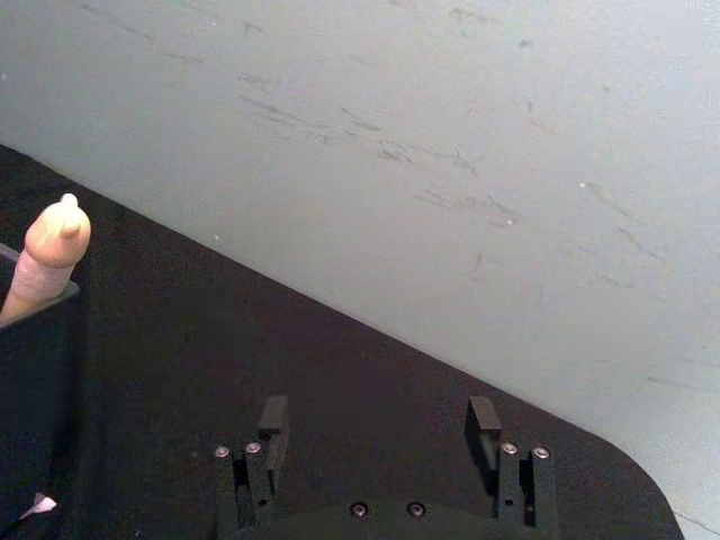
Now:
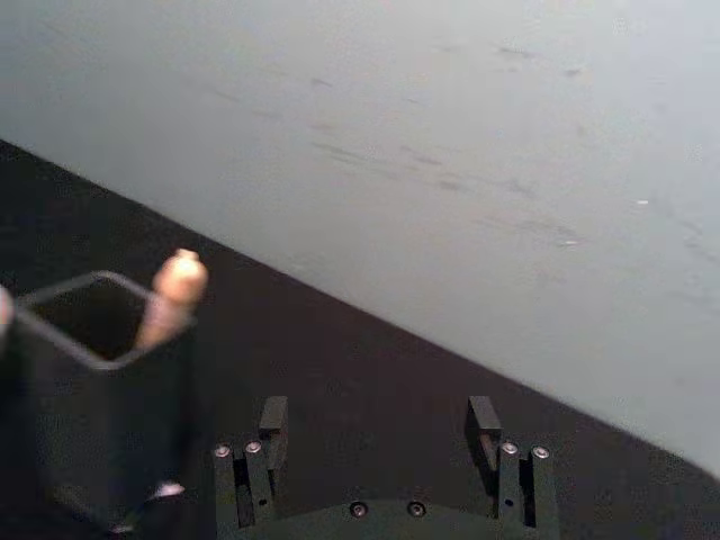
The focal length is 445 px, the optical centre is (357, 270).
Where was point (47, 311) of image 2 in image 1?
out of view
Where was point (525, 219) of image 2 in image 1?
[466, 196]
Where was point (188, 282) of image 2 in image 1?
[65, 236]
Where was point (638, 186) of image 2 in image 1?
[579, 168]
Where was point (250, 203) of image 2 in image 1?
[163, 161]
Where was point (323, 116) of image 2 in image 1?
[253, 66]
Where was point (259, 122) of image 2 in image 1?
[176, 66]
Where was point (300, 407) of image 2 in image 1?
[217, 395]
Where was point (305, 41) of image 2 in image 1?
out of view
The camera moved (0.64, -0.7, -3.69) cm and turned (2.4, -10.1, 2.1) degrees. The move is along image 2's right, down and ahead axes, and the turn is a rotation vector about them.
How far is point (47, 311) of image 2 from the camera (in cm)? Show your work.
Match in image 1: out of view, so can't triangulate
Depth ≈ 20.8 cm
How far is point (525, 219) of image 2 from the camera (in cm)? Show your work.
Match in image 1: (466, 196)
Lens distortion: small
With the camera's turn undone = (466, 196) rotated by (-2.4, 10.1, -2.1) degrees = (550, 206)
Disparity in x = 550 − 525 = 25 px
Pixels from centre = 550 − 357 = 193 px
Depth = (focal length × move right − pixels from centre × move ahead) / disparity = (445 × 0.64 − 193 × (-3.69)) / 25 = (284.8 − (-712.17)) / 25 = 996.97 / 25 = 39.9 cm
